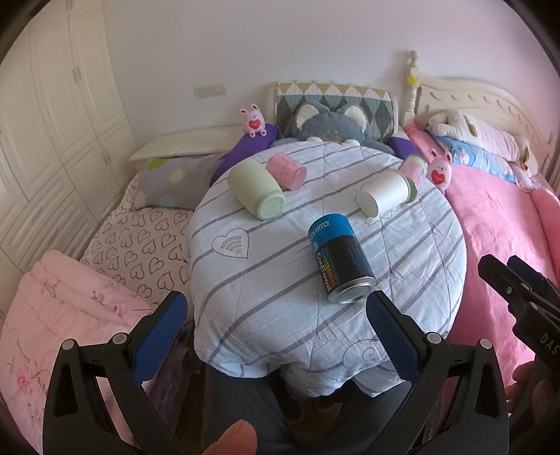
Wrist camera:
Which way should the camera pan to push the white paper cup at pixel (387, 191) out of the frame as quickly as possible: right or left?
left
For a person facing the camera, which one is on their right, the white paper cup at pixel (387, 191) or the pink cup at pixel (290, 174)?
the pink cup
